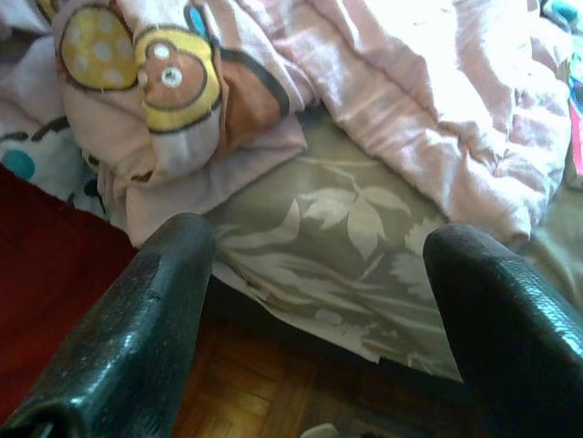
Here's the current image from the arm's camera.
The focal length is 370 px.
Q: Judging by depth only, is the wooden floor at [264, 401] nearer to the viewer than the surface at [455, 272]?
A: nope
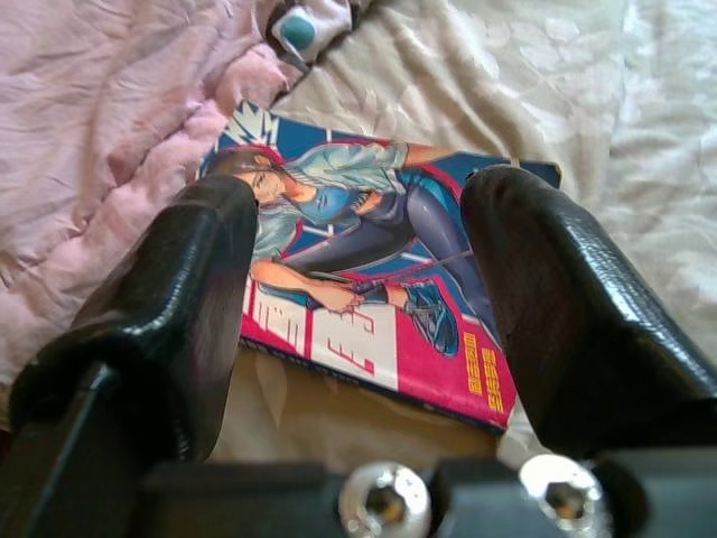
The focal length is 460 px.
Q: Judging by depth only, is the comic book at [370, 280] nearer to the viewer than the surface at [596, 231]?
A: nope
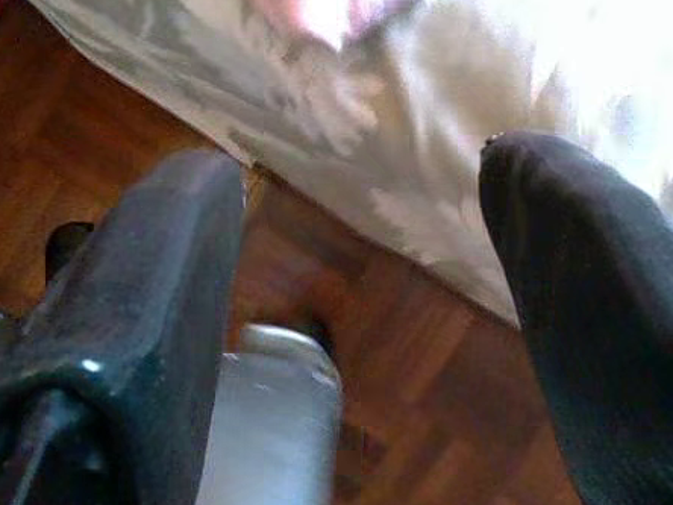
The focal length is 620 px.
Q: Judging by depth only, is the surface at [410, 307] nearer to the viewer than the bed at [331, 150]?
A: nope
